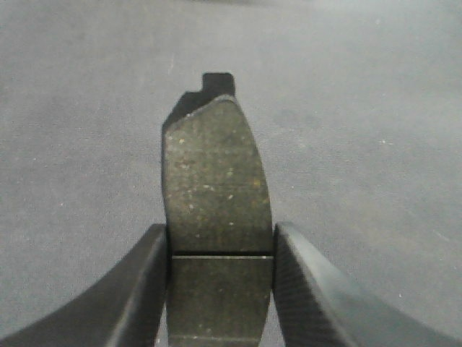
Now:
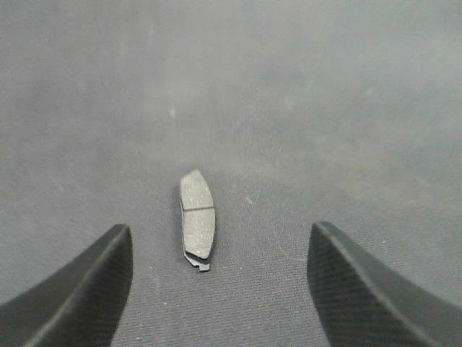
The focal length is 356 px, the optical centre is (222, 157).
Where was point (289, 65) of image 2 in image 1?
[304, 108]
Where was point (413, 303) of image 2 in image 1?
on the gripper
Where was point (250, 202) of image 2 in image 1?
hidden
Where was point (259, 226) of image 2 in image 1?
hidden
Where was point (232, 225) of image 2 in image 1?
hidden
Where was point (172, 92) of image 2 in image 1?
hidden
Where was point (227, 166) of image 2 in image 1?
hidden
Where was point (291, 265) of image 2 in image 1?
hidden
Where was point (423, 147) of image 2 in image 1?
[439, 201]
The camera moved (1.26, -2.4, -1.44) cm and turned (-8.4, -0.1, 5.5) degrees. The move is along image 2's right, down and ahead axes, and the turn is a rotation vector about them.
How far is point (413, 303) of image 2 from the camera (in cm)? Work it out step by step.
In image 1: it moves with the camera, so can't triangulate
Estimated depth ≈ 7.3 cm
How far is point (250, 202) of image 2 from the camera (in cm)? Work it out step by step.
In image 1: hidden, so can't triangulate
Estimated depth ≈ 38.9 cm
